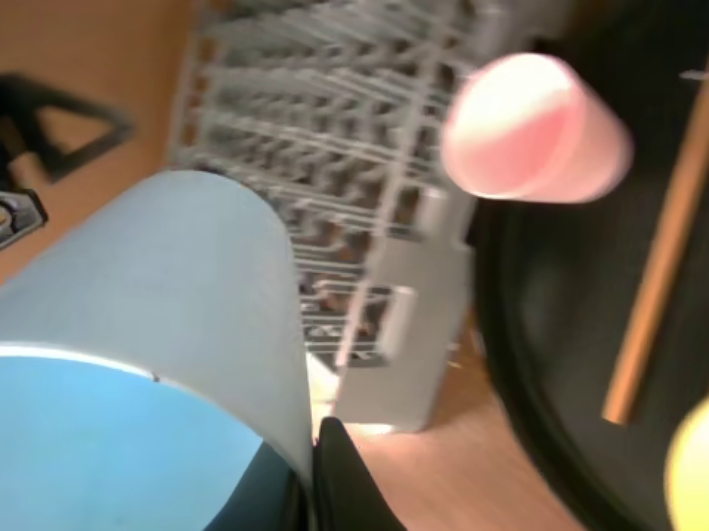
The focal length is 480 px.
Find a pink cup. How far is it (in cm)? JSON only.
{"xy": [536, 146], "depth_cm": 27.3}
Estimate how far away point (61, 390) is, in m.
0.117
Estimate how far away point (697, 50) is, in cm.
25.8
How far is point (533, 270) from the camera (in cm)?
32.5
